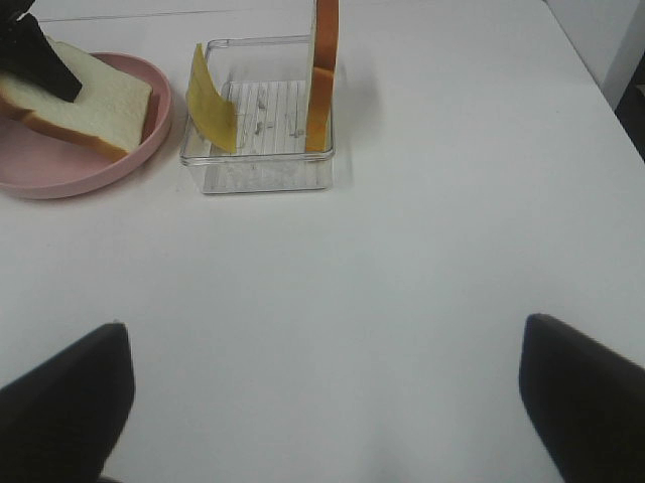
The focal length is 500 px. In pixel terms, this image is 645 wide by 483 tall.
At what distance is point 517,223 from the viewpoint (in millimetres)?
421

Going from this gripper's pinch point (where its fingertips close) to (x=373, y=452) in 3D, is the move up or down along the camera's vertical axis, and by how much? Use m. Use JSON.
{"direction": "down", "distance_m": 0.110}

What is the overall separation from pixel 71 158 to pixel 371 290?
12.92 inches

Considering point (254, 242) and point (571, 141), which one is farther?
point (571, 141)

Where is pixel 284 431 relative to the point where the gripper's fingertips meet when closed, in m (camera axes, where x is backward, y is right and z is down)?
(-0.205, -0.025, 0.102)

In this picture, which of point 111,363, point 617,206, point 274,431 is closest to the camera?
point 111,363

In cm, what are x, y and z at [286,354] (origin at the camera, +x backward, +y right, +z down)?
(-35.9, -2.6, 9.3)

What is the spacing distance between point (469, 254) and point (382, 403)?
142 millimetres

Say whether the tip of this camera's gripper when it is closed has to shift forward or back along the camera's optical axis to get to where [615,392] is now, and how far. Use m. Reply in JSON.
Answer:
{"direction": "back", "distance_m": 0.033}

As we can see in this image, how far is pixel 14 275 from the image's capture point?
0.419 metres

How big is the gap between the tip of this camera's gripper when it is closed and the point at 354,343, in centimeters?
24.7

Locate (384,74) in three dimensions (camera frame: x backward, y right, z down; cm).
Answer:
(-56.5, 6.9, -16.7)

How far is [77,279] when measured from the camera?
1.354 ft

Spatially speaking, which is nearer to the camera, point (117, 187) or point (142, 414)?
point (142, 414)

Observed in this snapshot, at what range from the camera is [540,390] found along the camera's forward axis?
11.2 centimetres

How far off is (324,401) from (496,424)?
0.110 meters

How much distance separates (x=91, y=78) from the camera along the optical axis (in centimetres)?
50.1

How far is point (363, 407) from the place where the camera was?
0.332 meters

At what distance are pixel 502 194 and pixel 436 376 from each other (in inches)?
7.16

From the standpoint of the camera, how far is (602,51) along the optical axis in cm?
51.5

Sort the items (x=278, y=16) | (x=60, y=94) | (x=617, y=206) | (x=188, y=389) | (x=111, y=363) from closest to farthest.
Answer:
1. (x=111, y=363)
2. (x=188, y=389)
3. (x=617, y=206)
4. (x=60, y=94)
5. (x=278, y=16)

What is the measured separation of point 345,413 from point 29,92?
1.241 feet

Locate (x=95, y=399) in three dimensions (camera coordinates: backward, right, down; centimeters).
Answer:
(-10.2, -4.5, 3.5)

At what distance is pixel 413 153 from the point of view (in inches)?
19.03

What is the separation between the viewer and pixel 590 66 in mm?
544

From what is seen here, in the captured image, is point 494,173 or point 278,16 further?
point 278,16

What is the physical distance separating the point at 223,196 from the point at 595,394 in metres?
0.400
